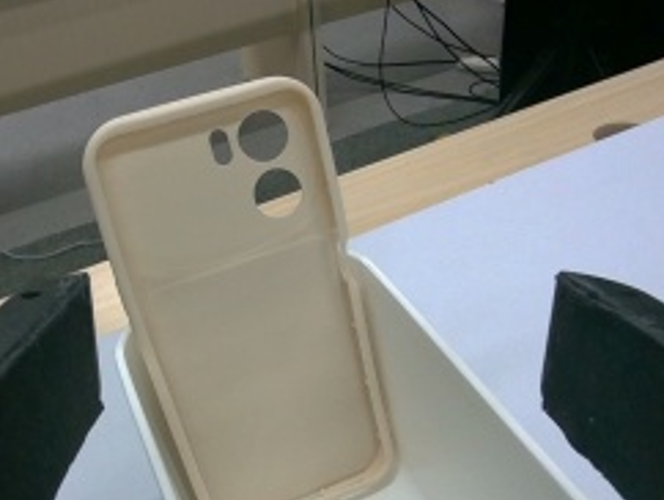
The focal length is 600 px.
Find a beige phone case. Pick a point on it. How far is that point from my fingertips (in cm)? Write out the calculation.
Where the fingertips would meet: pixel (327, 299), depth ≈ 11.2 cm
Beige phone case: pixel (237, 284), depth ≈ 21.7 cm
Forward = object depth − fingertip depth = 21.7 − 11.2 = 10.5 cm
Right of the fingertips ≈ -2.3 cm
Down from the fingertips ≈ 0.1 cm
Distance = √(forward² + right² + down²) = √(10.5² + (-2.3)² + 0.1²) = 10.7 cm
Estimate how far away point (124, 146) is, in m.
0.193
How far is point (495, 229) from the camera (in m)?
0.373
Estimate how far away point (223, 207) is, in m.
0.209
